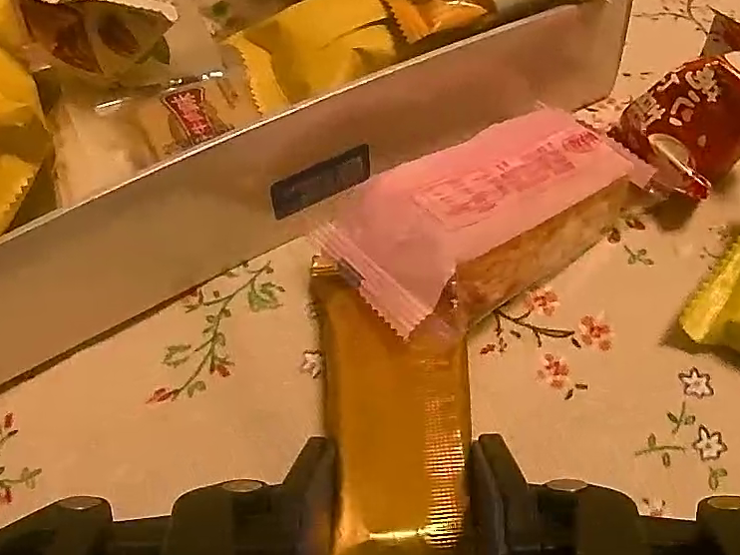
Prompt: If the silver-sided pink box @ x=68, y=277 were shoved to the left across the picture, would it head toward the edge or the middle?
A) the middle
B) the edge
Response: B)

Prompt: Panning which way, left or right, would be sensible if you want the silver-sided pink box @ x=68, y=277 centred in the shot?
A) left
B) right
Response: A)

